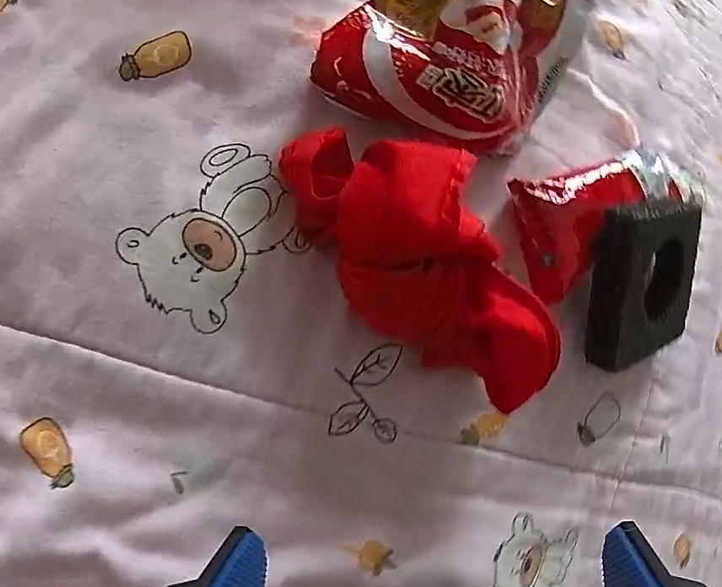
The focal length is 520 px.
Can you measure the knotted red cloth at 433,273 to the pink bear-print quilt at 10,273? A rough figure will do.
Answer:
They're about 0.13m apart.
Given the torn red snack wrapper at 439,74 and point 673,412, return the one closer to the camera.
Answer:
Pretty sure it's the torn red snack wrapper at 439,74.
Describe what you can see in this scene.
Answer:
A bunched-up red cloth lies on a pale pink quilt printed with bears, leaves and small jar-like shapes. Shiny red wrappers sit behind it and to its right, next to a black block with a round hole. Two blue gripper tips show at the bottom edge.
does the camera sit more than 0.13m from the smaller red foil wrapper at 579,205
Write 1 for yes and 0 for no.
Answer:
1
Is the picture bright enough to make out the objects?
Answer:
Yes, it's well lit.
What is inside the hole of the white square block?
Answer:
The block is black, and its hole looks empty.
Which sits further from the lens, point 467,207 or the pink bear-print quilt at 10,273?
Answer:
Point 467,207 is deeper.
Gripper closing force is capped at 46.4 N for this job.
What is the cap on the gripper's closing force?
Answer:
The closing force is capped at 46.4 N.
